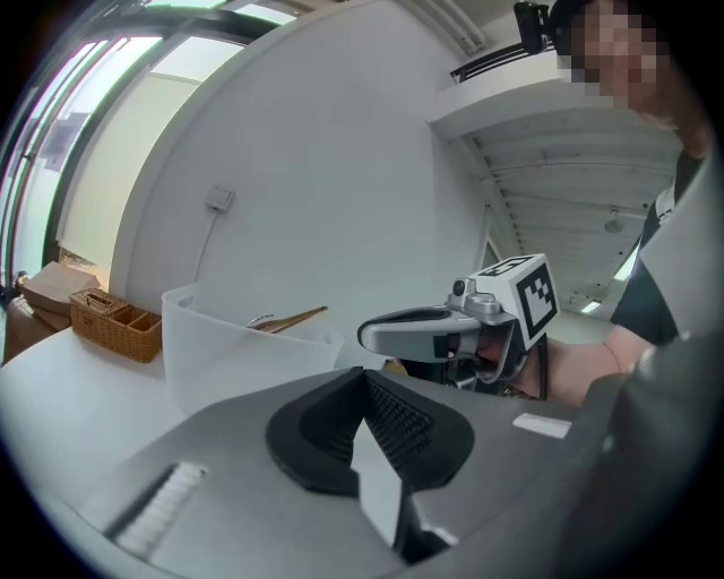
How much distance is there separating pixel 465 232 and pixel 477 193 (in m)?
0.547

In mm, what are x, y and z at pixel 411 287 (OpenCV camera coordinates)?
(324, 7, 1116)

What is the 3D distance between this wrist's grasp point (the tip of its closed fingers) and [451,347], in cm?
7.0

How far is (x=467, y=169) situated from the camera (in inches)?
49.85

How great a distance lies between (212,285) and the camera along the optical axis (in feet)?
1.738

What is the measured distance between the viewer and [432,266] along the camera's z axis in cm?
120.3

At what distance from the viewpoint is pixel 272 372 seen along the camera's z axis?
0.295 meters

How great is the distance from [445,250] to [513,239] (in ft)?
6.058

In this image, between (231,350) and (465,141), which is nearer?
(231,350)

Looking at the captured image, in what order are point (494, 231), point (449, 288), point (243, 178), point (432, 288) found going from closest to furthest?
point (243, 178) → point (432, 288) → point (449, 288) → point (494, 231)

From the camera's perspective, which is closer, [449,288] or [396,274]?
[396,274]

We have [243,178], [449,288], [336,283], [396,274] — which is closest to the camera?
[243,178]

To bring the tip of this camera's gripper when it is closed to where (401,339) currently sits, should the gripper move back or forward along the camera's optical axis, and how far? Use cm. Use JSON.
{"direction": "forward", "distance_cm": 2.5}

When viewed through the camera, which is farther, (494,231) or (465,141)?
(494,231)

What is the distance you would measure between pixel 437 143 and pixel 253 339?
5.270 feet

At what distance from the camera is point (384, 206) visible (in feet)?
2.903

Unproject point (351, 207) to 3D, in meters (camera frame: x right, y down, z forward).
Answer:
(-0.056, -0.387, 0.786)

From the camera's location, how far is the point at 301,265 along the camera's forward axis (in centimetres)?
71.4

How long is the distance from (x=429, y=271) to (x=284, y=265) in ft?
3.160

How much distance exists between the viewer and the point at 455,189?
122.2 cm

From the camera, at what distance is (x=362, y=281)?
898mm

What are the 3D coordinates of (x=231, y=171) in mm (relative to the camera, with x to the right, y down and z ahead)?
(-501, -442, 481)

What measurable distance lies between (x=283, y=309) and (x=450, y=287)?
132.9 cm

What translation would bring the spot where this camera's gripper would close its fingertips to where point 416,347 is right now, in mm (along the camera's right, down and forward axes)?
(36, -3, 22)

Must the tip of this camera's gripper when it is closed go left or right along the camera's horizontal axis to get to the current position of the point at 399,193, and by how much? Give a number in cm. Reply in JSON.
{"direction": "right", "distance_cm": 21.1}

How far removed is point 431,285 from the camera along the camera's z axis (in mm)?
1237
